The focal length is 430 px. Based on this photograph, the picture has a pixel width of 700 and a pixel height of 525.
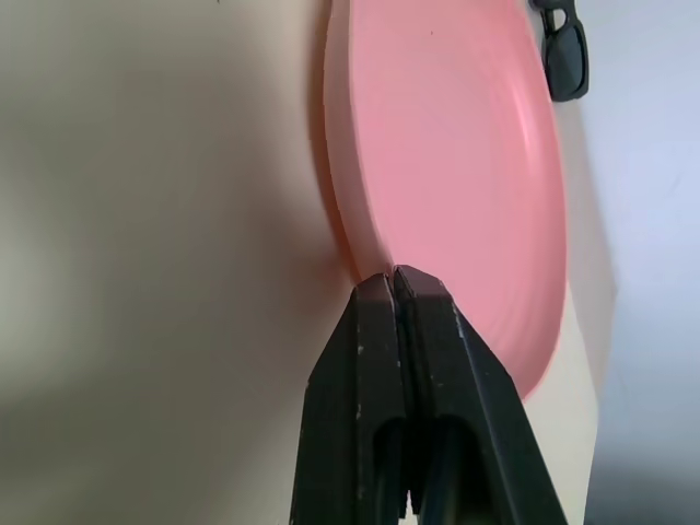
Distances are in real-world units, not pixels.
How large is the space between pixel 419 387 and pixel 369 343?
10mm

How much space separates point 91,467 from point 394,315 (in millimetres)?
65

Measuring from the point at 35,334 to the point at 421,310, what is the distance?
0.07 metres

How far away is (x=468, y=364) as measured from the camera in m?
0.06

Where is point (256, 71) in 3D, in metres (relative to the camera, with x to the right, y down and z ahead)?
(-0.024, -0.052, 0.117)

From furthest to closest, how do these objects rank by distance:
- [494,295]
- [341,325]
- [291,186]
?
1. [494,295]
2. [291,186]
3. [341,325]

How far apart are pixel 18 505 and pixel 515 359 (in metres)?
0.17

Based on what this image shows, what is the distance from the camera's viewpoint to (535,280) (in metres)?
0.22

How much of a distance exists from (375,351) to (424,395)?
0.39 inches

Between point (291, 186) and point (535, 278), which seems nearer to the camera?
point (291, 186)

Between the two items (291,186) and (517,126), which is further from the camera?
(517,126)

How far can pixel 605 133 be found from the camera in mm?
508

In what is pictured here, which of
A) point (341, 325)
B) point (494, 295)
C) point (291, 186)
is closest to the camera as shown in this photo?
point (341, 325)

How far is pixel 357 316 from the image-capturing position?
74 mm

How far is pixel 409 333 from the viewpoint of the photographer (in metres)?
0.07

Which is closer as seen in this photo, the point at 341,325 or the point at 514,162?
the point at 341,325

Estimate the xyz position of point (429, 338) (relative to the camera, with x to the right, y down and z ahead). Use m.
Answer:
(0.013, 0.012, 0.067)

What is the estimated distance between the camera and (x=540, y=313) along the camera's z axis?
0.702 feet

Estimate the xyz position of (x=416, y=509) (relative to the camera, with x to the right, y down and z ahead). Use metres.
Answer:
(0.011, 0.038, 0.066)

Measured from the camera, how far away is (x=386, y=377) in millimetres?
63

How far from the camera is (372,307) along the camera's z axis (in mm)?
76

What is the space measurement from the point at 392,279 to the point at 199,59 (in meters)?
0.07

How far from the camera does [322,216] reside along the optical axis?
12.7 centimetres
